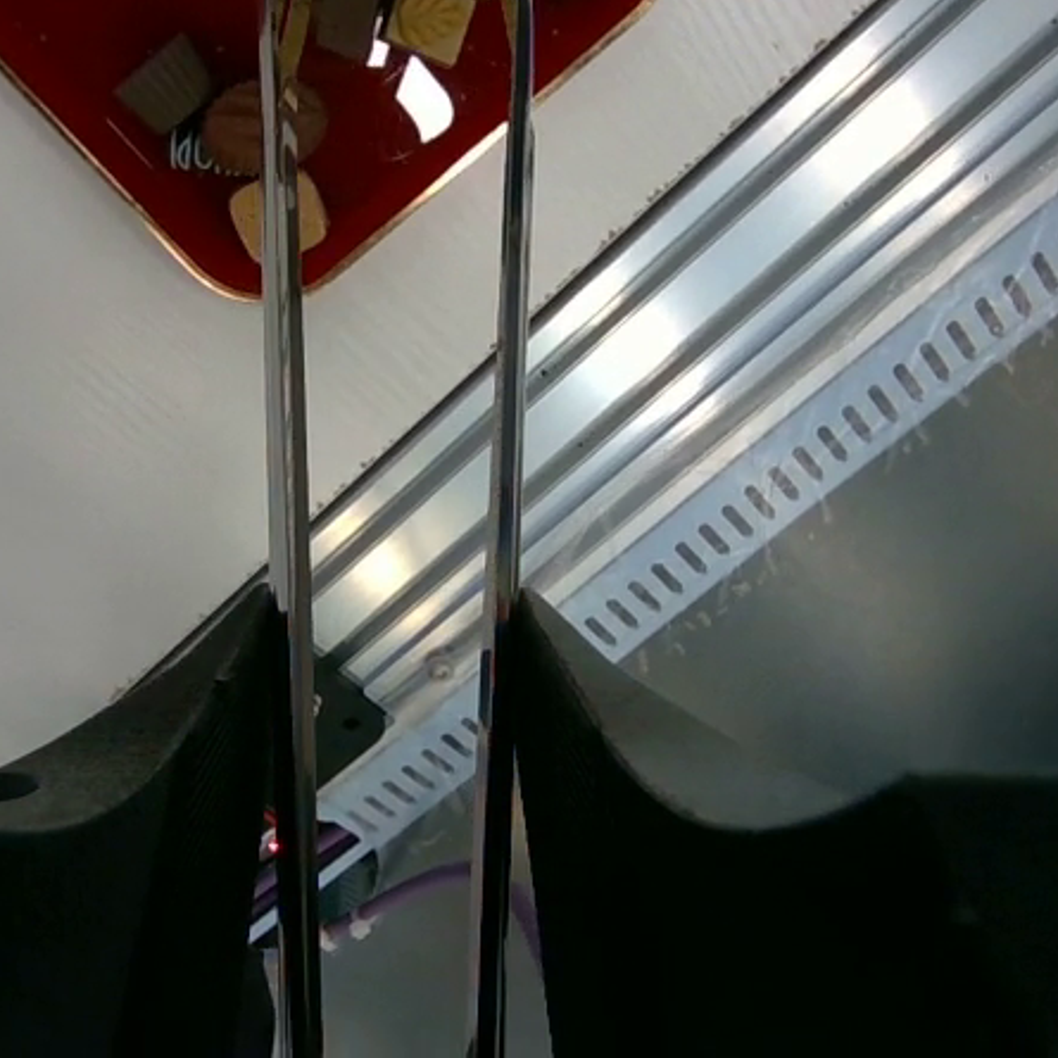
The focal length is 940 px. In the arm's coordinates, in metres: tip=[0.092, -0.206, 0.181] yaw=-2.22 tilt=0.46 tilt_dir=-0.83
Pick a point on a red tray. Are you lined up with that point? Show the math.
Red tray: pixel (70, 1)
Spot straight below the gripper: (348, 331)
Error right in the picture ≈ -0.075 m
Error up in the picture ≈ 0.095 m
Picture right, in the arm's axes = (cos(yaw), sin(yaw)) = (cos(-2.22), sin(-2.22)) = (-0.605, -0.797)
Picture up, in the arm's axes = (-sin(yaw), cos(yaw)) = (0.797, -0.605)
Move = error right × picture right + error up × picture up = -0.075 × (-0.605, -0.797) + 0.095 × (0.797, -0.605) = (0.121, 0.002) m
New position = tip + move = (0.092, -0.206) + (0.121, 0.002) = (0.213, -0.204) m
Distance to move = √(0.121² + 0.002²) = 0.121 m
Lined up (within 0.02 m)? 0.121 ≥ 0.02, so no
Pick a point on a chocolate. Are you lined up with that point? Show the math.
Chocolate: pixel (165, 89)
Spot straight below the gripper: (348, 331)
Error right in the picture ≈ -0.049 m
Error up in the picture ≈ 0.073 m
Picture right, in the arm's axes = (cos(yaw), sin(yaw)) = (cos(-2.22), sin(-2.22)) = (-0.605, -0.797)
Picture up, in the arm's axes = (-sin(yaw), cos(yaw)) = (0.797, -0.605)
Move = error right × picture right + error up × picture up = -0.049 × (-0.605, -0.797) + 0.073 × (0.797, -0.605) = (0.088, -0.005) m
New position = tip + move = (0.092, -0.206) + (0.088, -0.005) = (0.180, -0.211) m
Distance to move = √(0.088² + (-0.005)²) = 0.088 m
Lined up (within 0.02 m)? 0.088 ≥ 0.02, so no
